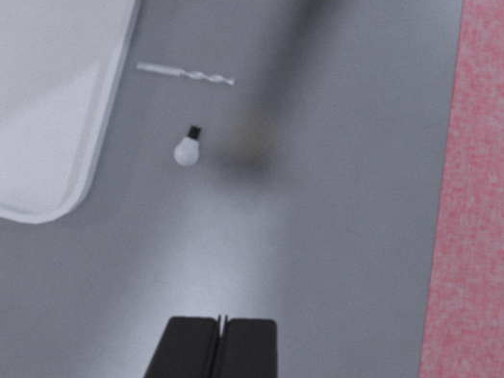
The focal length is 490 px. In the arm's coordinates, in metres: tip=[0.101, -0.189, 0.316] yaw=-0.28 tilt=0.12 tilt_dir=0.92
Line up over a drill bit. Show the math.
Drill bit: pixel (181, 72)
Spot straight below the gripper: (243, 192)
Gap right in the picture ≈ -0.055 m
Gap up in the picture ≈ 0.100 m
Picture right, in the arm's axes = (cos(yaw), sin(yaw)) = (cos(-0.28), sin(-0.28)) = (0.961, -0.276)
Picture up, in the arm's axes = (-sin(yaw), cos(yaw)) = (0.276, 0.961)
Move = gap right × picture right + gap up × picture up = -0.055 × (0.961, -0.276) + 0.100 × (0.276, 0.961) = (-0.025, 0.111) m
New position = tip + move = (0.101, -0.189) + (-0.025, 0.111) = (0.076, -0.078) m
Length of the move = √((-0.025)² + 0.111²) = 0.114 m
Already lined up (within 0.02 m)? 0.114 ≥ 0.02, so no
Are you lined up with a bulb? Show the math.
Bulb: pixel (189, 147)
Spot straight below the gripper: (243, 192)
Gap right in the picture ≈ -0.045 m
Gap up in the picture ≈ 0.038 m
Picture right, in the arm's axes = (cos(yaw), sin(yaw)) = (cos(-0.28), sin(-0.28)) = (0.961, -0.276)
Picture up, in the arm's axes = (-sin(yaw), cos(yaw)) = (0.276, 0.961)
Move = gap right × picture right + gap up × picture up = -0.045 × (0.961, -0.276) + 0.038 × (0.276, 0.961) = (-0.033, 0.049) m
New position = tip + move = (0.101, -0.189) + (-0.033, 0.049) = (0.068, -0.140) m
Length of the move = √((-0.033)² + 0.049²) = 0.059 m
Lined up (within 0.02 m)? 0.059 ≥ 0.02, so no
